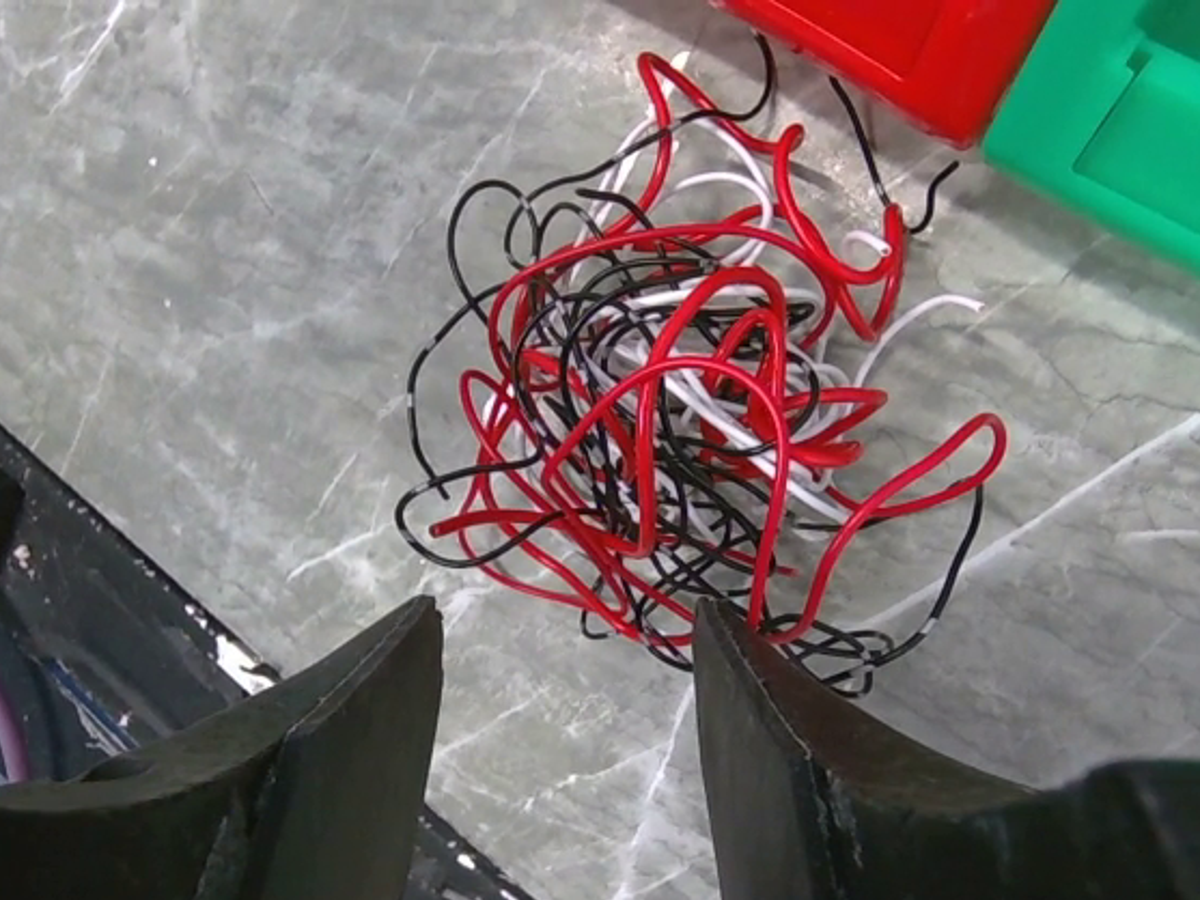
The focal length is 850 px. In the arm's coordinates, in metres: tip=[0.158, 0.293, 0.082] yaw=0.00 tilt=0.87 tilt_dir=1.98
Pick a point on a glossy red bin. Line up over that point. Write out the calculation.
Glossy red bin: at (940, 59)
Going straight down, the gripper lands at: (683, 567)
Gap right in the picture ≈ 0.056 m
Gap up in the picture ≈ 0.096 m
Picture right, in the arm's axes = (cos(yaw), sin(yaw)) = (cos(0.00), sin(0.00)) = (1.000, 0.000)
Picture up, in the arm's axes = (-sin(yaw), cos(yaw)) = (0.000, 1.000)
Move = gap right × picture right + gap up × picture up = 0.056 × (1.000, 0.000) + 0.096 × (0.000, 1.000) = (0.056, 0.096) m
Target = tip + move = (0.158, 0.293) + (0.056, 0.096) = (0.214, 0.389) m
Length of the move = √(0.056² + 0.096²) = 0.111 m
Already lined up (within 0.02 m)? 0.111 ≥ 0.02, so no
